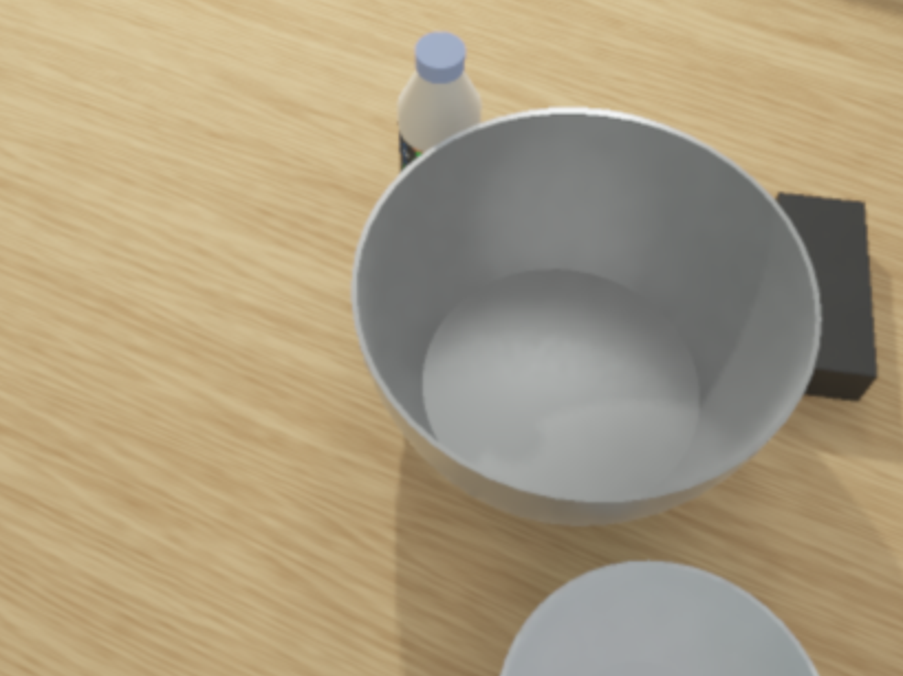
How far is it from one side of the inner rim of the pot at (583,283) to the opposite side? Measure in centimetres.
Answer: 25.0cm
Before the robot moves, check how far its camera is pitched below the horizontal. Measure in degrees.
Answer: 60°
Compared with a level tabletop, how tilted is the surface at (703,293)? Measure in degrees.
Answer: 66°
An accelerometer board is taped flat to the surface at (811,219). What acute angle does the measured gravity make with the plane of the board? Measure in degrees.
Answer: 90°
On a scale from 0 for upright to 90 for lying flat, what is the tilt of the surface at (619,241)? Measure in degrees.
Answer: 25°
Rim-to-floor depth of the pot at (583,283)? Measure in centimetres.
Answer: 11.7cm
